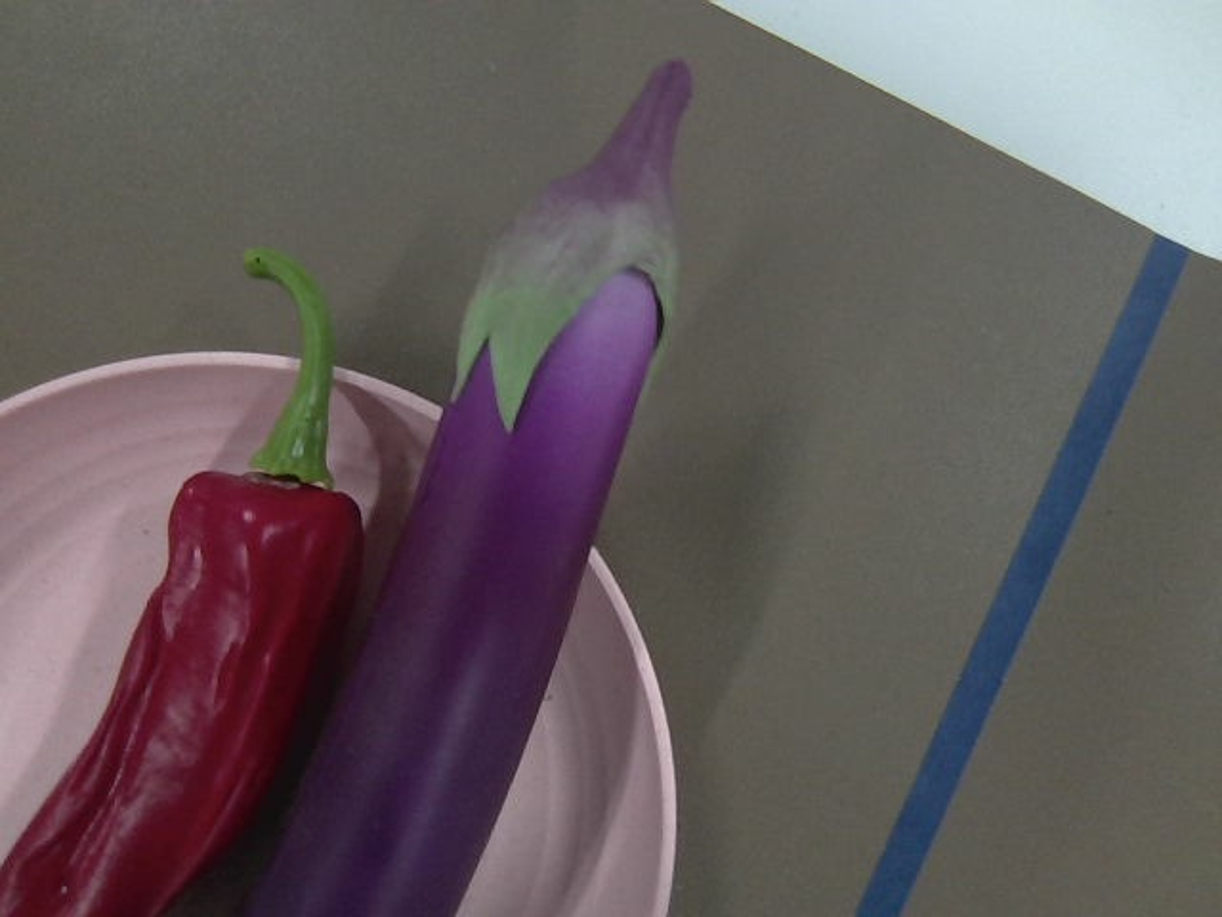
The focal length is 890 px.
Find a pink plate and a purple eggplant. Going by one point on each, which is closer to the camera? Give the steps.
Pink plate: at (100, 444), depth ≈ 20.6 cm
Purple eggplant: at (409, 774), depth ≈ 16.5 cm
Comparison: 16.5 < 20.6
Answer: purple eggplant
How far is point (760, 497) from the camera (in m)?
0.23
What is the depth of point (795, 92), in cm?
24.1
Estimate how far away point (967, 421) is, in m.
0.23
